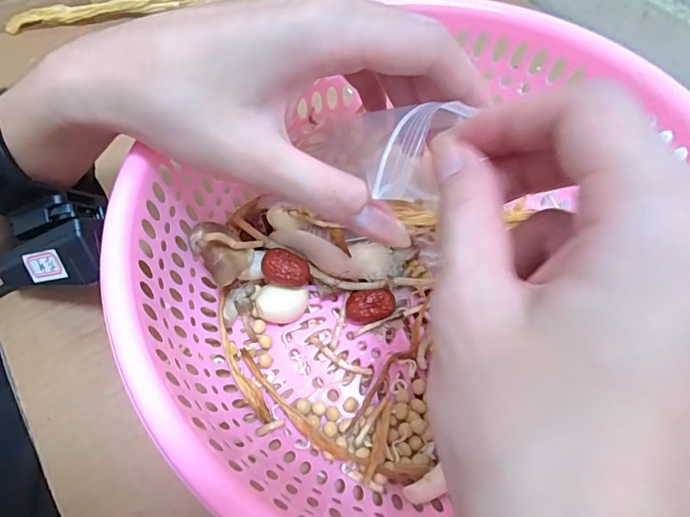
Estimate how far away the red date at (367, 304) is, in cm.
25.0
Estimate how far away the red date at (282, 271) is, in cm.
24.3
